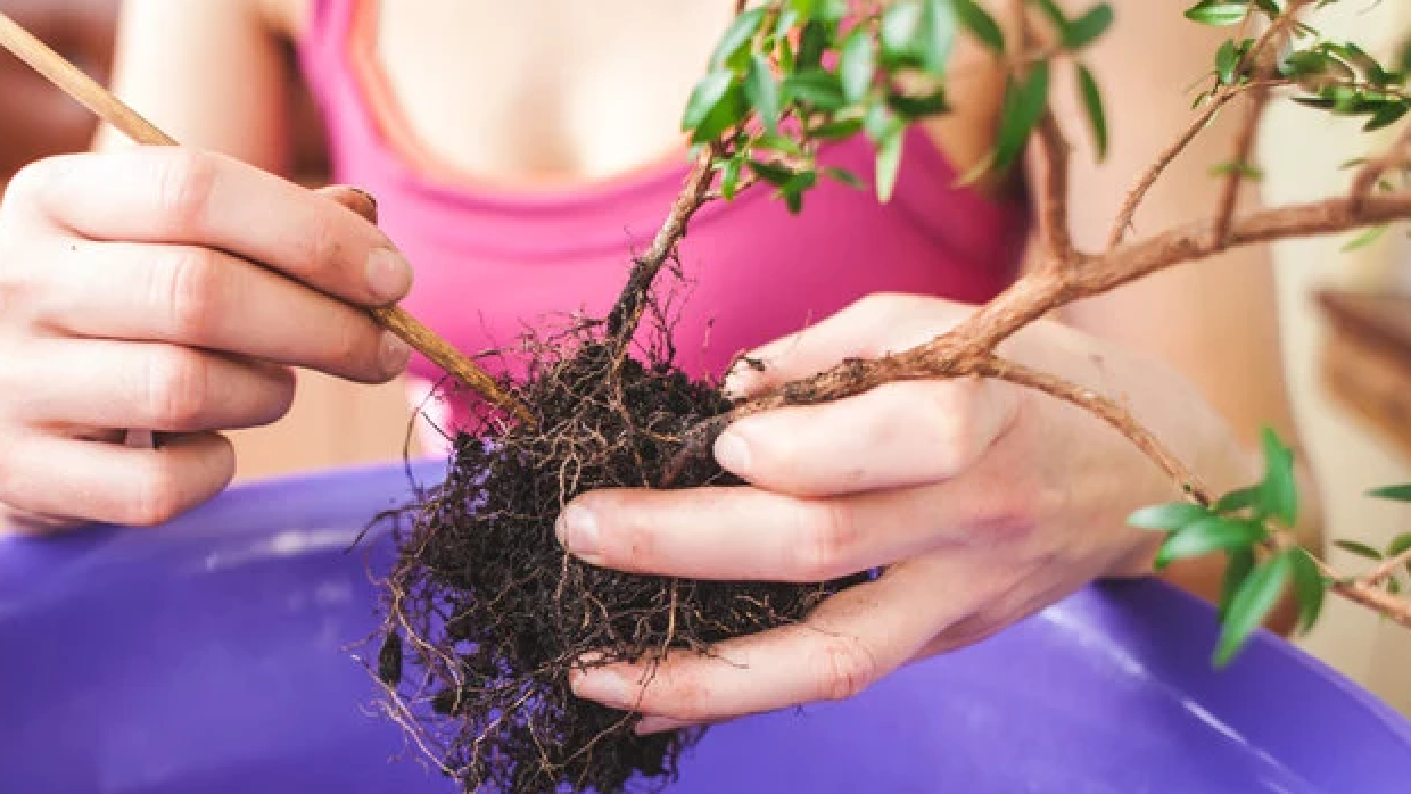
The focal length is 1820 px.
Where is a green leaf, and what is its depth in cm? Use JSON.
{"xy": [1250, 606], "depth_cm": 34.1}
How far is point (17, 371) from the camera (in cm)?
51.1
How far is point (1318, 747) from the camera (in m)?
0.511
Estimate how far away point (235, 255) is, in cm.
47.6
